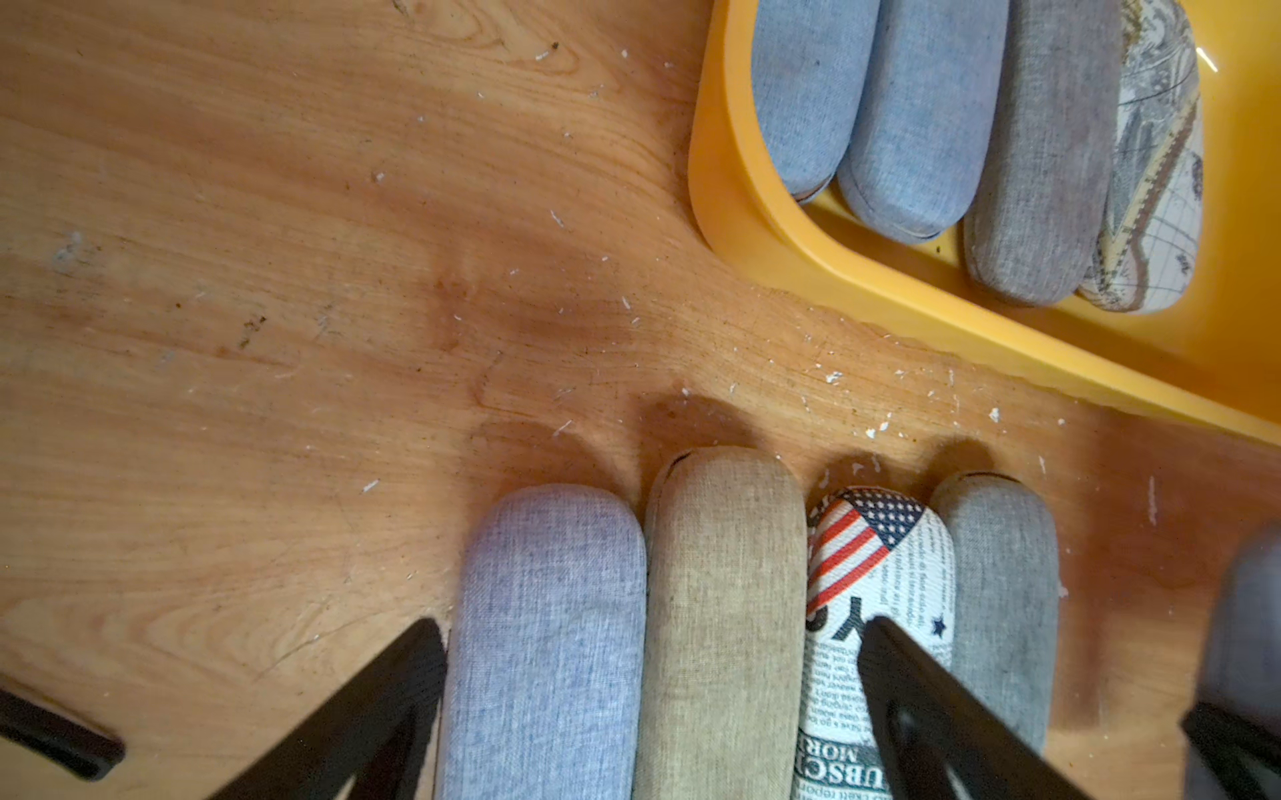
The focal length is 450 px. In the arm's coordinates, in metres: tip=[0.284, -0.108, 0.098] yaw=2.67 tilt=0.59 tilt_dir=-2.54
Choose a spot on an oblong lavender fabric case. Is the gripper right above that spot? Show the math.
Oblong lavender fabric case: at (909, 171)
Where the gripper would land: (596, 562)
Gap right in the picture ≈ 0.121 m
Gap up in the picture ≈ 0.133 m
Picture right, in the arm's axes = (cos(yaw), sin(yaw)) = (cos(2.67), sin(2.67)) = (-0.891, 0.454)
Picture up, in the arm's axes = (-sin(yaw), cos(yaw)) = (-0.454, -0.891)
Move = gap right × picture right + gap up × picture up = 0.121 × (-0.891, 0.454) + 0.133 × (-0.454, -0.891) = (-0.168, -0.064) m
Target = tip + move = (0.284, -0.108) + (-0.168, -0.064) = (0.116, -0.172) m
Distance to move = √((-0.168)² + (-0.064)²) = 0.180 m
Lined up (within 0.02 m)? 0.180 ≥ 0.02, so no
